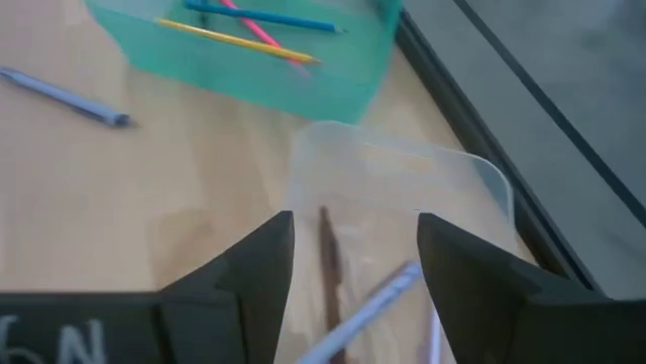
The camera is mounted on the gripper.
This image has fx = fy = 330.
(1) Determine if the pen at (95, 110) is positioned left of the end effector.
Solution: Yes.
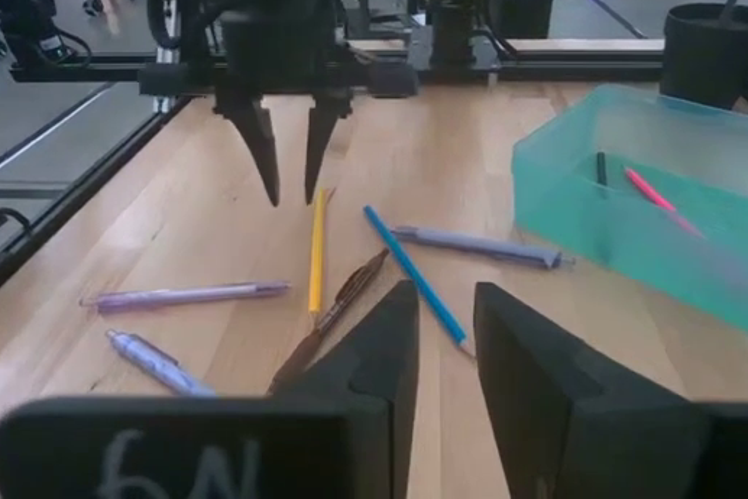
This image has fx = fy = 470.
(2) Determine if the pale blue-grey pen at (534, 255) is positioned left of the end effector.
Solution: No.
